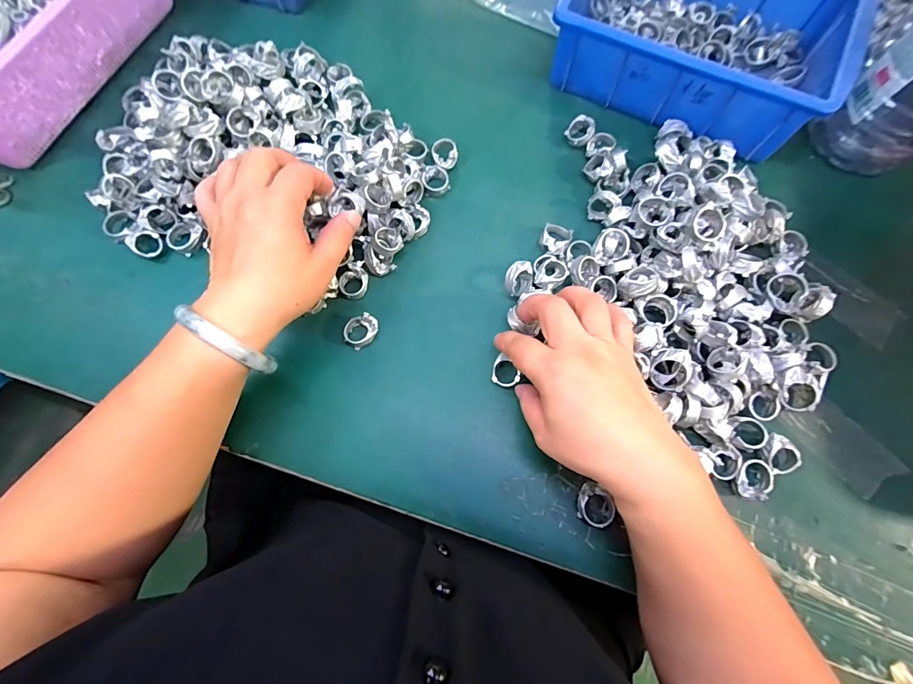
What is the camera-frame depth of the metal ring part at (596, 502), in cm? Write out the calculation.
Edges: (595, 483), (595, 528)
Actual size across the view ~ 3.2 cm
Size in the image = 528 - 483 = 45 px
Focal length ~ 400 px
Distance from the camera = focal length * actual size / size in the image = 400 * 3.2 / 45 = 28.4 cm
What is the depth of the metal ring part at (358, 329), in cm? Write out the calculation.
Edges: (371, 315), (349, 346)
Actual size across the view ~ 3.1 cm
Size in the image = sqrt((371 - 349)**2 + (346 - 315)**2) = 38 px
Distance from the camera = focal length * actual size / size in the image = 400 * 3.1 / 38 = 32.6 cm
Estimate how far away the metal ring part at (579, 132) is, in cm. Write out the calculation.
Edges: (591, 117), (569, 144)
Actual size across the view ~ 3.3 cm
Size in the image = sqrt((591 - 569)**2 + (144 - 117)**2) = 35 px
Distance from the camera = focal length * actual size / size in the image = 400 * 3.3 / 35 = 37.7 cm
